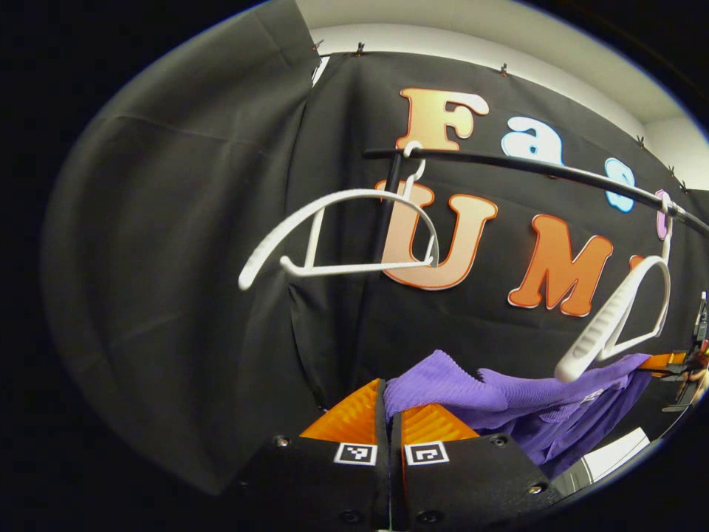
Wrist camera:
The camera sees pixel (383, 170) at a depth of 23.4 inches.
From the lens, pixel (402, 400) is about 4.1 inches away.
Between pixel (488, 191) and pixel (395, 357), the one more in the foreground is pixel (488, 191).
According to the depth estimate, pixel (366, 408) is 3.9 inches from the camera.
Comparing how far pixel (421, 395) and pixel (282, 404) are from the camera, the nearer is pixel (421, 395).
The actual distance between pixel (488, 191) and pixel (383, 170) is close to 11.4 inches.
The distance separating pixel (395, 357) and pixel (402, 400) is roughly 26.0 inches.
